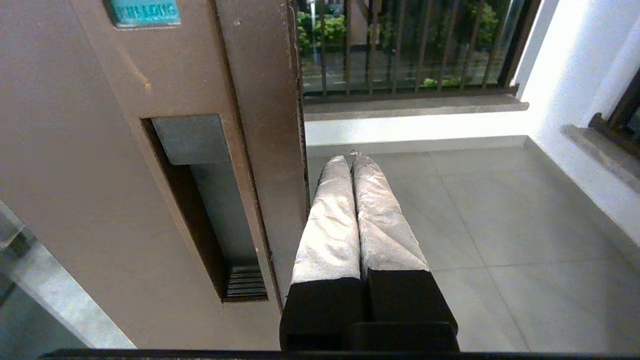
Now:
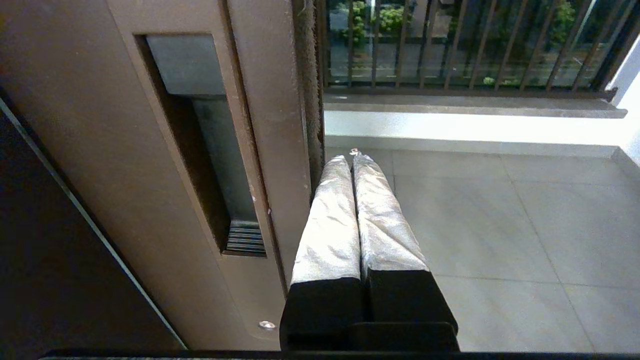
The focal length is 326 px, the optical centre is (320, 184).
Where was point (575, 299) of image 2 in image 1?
[499, 279]
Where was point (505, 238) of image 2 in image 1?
[436, 230]
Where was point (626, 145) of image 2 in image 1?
[533, 134]
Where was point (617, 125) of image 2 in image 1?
[523, 116]
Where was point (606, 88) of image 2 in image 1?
[510, 84]
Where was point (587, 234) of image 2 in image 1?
[506, 218]
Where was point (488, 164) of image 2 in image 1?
[417, 161]
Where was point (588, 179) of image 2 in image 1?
[505, 167]
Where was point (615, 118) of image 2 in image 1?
[520, 111]
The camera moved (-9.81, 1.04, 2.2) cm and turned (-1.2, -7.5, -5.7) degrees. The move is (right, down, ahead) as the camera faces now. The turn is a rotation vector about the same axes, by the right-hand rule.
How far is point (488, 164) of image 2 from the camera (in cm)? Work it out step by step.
Match in image 1: (417, 161)
Lens distortion: small
Corrected for the turn = (417, 161) rotated by (1.2, 7.5, 5.7) degrees = (468, 165)
Parallax in x = 468 - 488 = -20 px
Pixels from centre = 468 - 320 = 148 px
Depth = (focal length * move right - pixels from centre * move ahead) / parallax = (326 * (-9.81) - 148 * 2.2) / (-20) = (-3198.06 - 325.6) / (-20) = -3523.66 / (-20) = 176.2 cm
